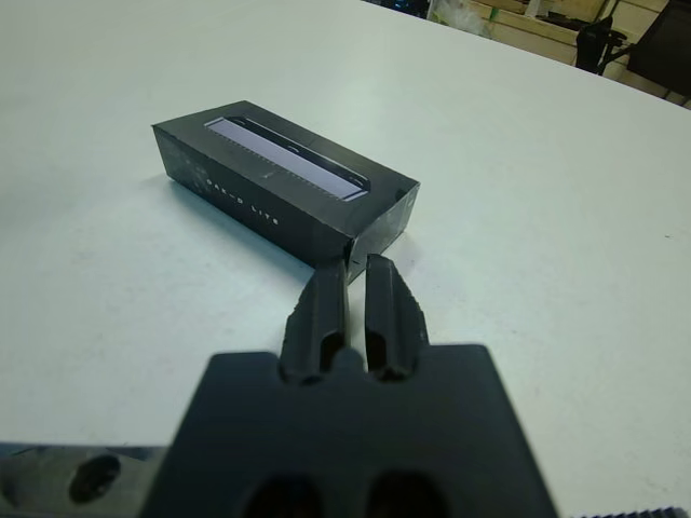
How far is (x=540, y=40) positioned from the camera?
1827mm

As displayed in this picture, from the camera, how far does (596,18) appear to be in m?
1.541
